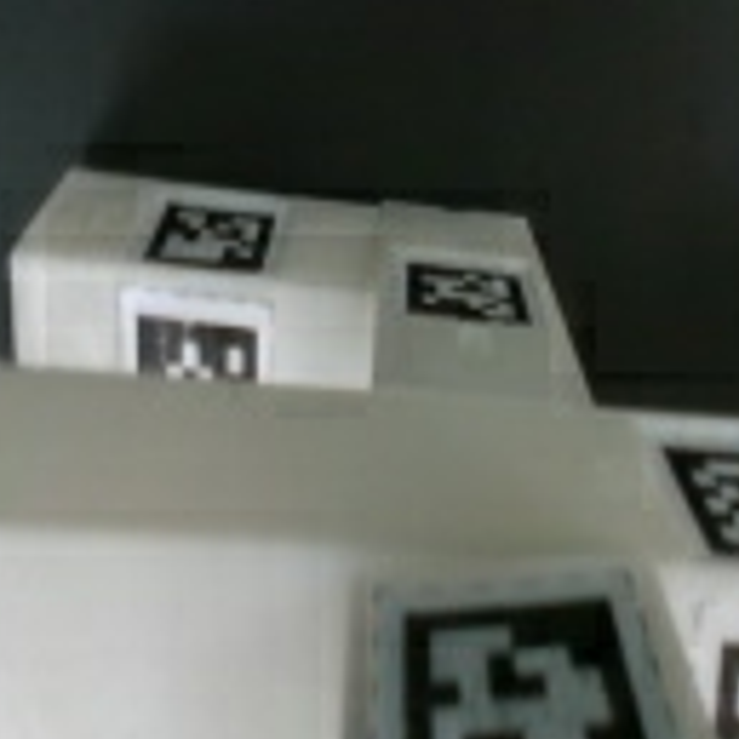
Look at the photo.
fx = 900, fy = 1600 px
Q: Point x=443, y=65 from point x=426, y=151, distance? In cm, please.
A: 1.0
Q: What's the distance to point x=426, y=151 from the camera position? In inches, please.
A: 7.1
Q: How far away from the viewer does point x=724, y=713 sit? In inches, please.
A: 3.6
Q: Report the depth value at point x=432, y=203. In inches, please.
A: 7.2
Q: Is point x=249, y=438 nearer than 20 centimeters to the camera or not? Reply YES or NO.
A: YES
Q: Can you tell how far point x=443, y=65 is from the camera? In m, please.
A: 0.179
